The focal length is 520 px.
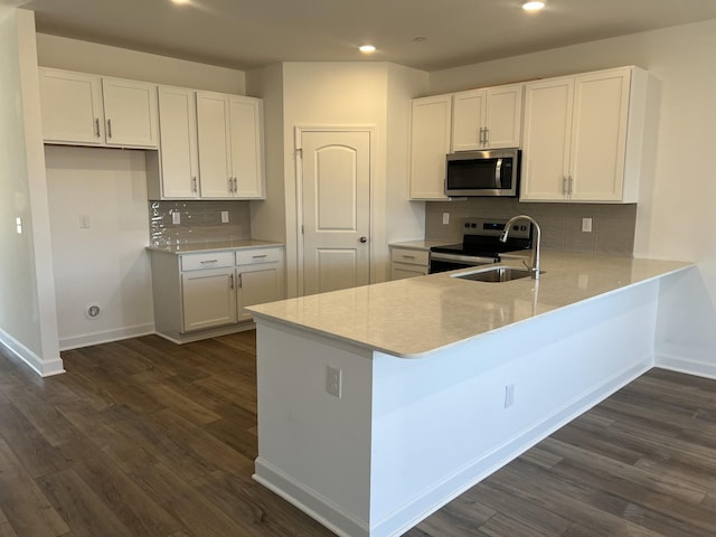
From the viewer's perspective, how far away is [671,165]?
3936 millimetres

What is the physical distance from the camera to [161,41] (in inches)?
171

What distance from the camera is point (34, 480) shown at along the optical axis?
2.51 meters

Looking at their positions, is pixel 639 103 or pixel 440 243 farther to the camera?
pixel 440 243

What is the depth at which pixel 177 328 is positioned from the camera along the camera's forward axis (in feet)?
15.4

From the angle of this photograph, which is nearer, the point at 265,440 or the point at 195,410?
the point at 265,440

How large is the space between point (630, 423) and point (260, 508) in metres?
2.25

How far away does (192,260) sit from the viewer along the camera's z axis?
15.0ft

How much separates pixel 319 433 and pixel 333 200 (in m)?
3.20

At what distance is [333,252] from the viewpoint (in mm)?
5145

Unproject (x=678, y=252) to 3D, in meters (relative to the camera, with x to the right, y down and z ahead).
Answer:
(2.44, -0.12, 3.97)

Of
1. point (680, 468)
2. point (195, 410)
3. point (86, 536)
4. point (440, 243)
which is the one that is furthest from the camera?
point (440, 243)

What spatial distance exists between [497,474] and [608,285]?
122 cm

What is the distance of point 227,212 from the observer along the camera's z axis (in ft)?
17.9

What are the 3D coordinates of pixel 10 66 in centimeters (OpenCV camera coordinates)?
(-249, -145, 374)

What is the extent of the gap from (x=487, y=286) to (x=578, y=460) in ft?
3.31

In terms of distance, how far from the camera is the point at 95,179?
4.54m

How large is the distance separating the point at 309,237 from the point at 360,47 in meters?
1.81

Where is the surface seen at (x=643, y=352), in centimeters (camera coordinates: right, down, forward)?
(223, 66, 407)

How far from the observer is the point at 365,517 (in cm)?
202

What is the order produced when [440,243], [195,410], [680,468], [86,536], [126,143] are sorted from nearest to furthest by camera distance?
[86,536]
[680,468]
[195,410]
[126,143]
[440,243]

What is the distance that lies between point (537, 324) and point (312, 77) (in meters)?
3.35

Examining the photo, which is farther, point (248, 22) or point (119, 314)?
point (119, 314)
